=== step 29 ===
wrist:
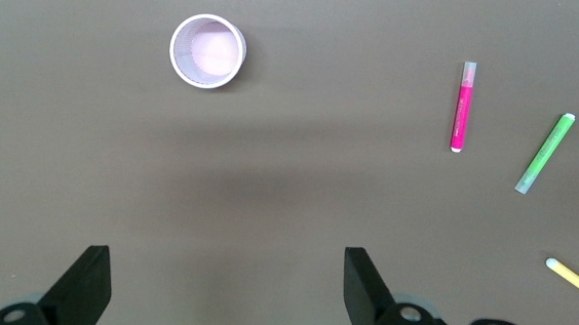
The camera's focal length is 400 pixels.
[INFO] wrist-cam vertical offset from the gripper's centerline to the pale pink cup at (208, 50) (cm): up by 10.7
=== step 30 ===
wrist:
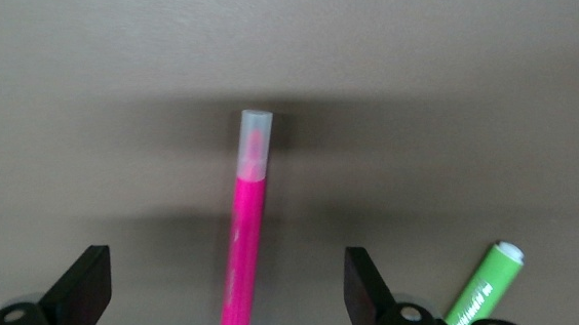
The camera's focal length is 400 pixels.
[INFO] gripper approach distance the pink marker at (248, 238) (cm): 4.6
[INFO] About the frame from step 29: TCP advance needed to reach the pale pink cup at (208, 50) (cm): 42.1
